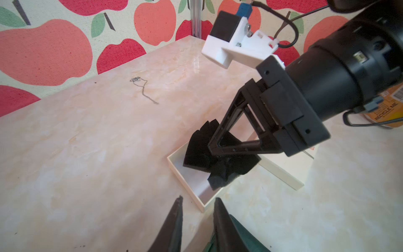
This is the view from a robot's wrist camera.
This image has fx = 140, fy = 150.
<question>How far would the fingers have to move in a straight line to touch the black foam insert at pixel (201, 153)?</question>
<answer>8.4 cm from the fingertips.</answer>
